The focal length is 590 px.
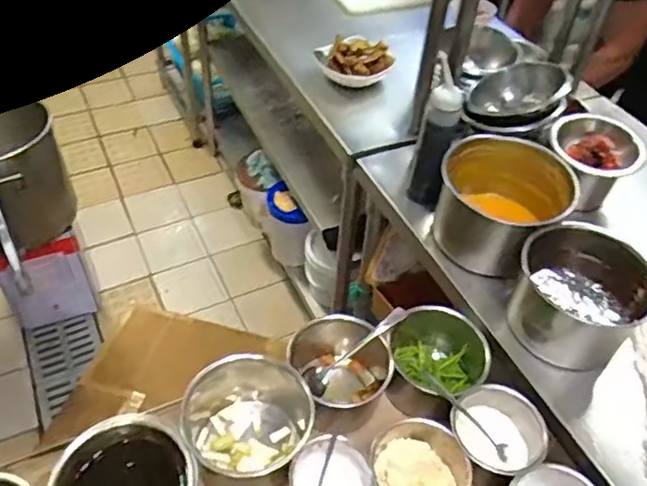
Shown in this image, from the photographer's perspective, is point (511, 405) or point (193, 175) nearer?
point (511, 405)

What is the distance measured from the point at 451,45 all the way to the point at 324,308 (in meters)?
0.887

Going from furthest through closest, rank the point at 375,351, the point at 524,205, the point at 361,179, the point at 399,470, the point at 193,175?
the point at 193,175 > the point at 361,179 > the point at 524,205 > the point at 375,351 > the point at 399,470

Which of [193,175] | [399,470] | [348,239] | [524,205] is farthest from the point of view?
[193,175]

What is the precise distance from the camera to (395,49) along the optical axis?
4.181 ft

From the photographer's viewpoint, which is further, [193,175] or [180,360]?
[193,175]

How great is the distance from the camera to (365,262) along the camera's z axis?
48.76 inches

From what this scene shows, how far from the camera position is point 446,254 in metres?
0.920

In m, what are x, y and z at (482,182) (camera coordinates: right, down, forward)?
(0.261, -0.100, 0.971)

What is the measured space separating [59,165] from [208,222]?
64.5 cm

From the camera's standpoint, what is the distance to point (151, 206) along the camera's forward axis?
6.892 feet

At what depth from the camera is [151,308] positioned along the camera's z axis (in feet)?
5.994

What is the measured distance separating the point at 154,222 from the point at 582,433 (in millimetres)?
1628

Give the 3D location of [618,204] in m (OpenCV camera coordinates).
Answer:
(0.594, -0.077, 1.192)

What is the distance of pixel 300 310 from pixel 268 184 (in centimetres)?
38.8

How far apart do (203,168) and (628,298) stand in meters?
1.738

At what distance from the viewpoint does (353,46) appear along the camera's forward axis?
1243 millimetres

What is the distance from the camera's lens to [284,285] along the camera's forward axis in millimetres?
1847

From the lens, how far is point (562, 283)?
33.10 inches

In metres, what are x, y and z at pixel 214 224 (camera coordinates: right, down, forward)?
(-0.375, -0.062, 2.040)

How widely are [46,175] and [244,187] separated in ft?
1.819

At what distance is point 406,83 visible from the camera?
116.5 cm

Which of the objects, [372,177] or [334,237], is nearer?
[372,177]
